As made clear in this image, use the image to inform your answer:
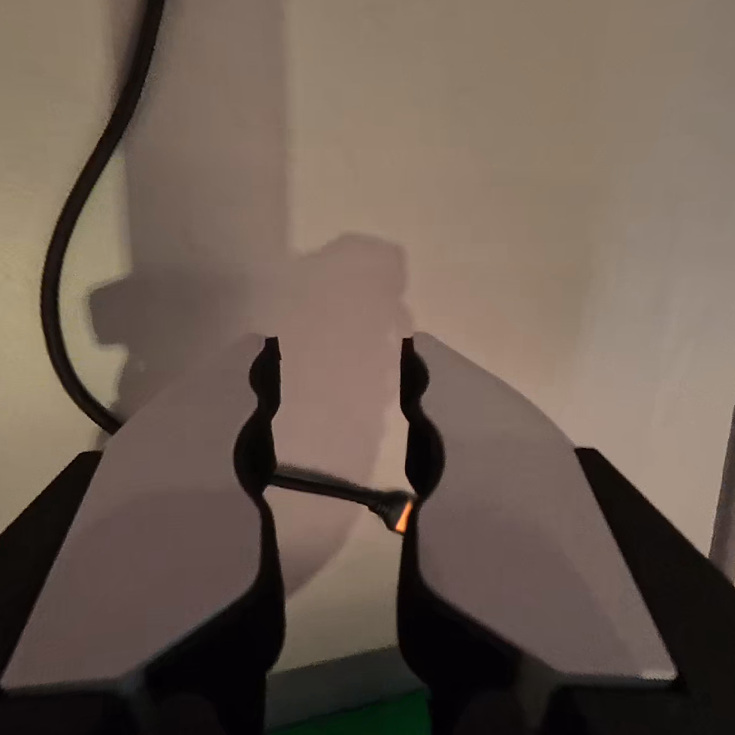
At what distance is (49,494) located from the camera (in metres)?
0.085

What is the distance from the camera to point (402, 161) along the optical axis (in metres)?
0.206

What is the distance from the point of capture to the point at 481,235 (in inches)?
8.86

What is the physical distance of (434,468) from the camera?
0.310ft

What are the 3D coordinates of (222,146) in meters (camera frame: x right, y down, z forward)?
(-0.045, -0.067, 0.184)

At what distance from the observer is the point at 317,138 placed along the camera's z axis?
0.194m

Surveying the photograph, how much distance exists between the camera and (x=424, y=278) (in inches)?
8.69

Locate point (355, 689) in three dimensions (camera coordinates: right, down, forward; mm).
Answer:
(-5, 138, 257)

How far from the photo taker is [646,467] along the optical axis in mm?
289

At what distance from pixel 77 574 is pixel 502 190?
0.639 ft

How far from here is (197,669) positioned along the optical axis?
6.6cm

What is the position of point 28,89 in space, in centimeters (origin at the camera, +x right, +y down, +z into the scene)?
(-9.2, -7.5, 16.1)

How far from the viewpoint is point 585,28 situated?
22.0 centimetres
